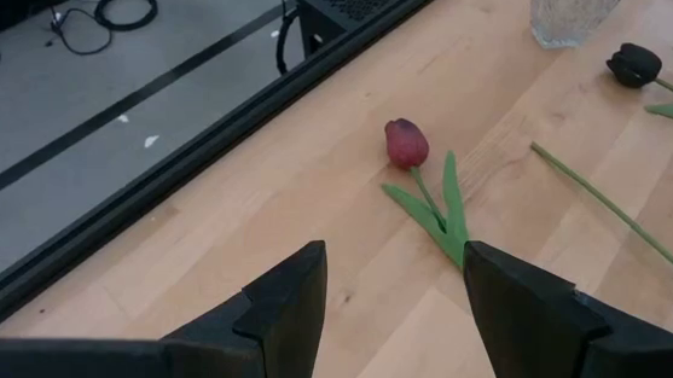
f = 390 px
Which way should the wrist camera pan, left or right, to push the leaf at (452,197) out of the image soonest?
left
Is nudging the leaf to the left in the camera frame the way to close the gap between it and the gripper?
yes
